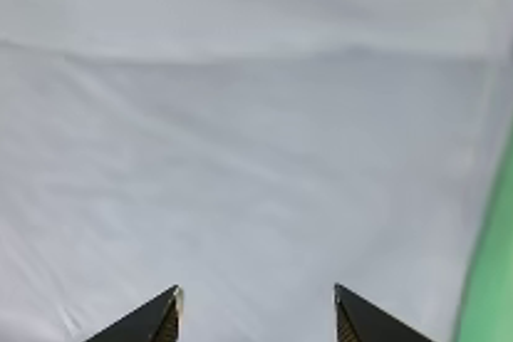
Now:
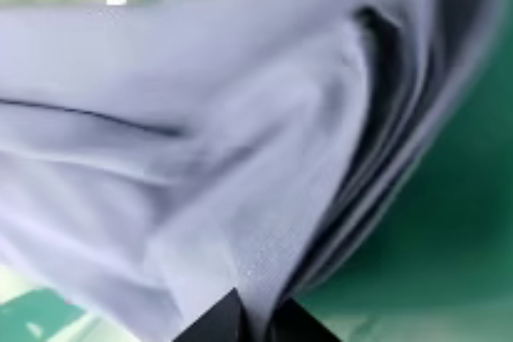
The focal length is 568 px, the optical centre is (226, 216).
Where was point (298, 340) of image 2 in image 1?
on the gripper
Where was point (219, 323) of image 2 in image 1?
on the gripper
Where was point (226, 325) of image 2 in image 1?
on the gripper
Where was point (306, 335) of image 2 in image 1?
on the gripper
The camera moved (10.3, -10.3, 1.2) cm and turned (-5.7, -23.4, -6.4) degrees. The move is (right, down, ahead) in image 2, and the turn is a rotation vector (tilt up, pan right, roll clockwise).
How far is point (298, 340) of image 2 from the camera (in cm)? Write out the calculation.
Match in image 1: it moves with the camera, so can't triangulate
Depth by eye ~ 12.6 cm
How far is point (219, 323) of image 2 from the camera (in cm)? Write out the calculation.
Match in image 1: it moves with the camera, so can't triangulate
Depth by eye ~ 13.6 cm
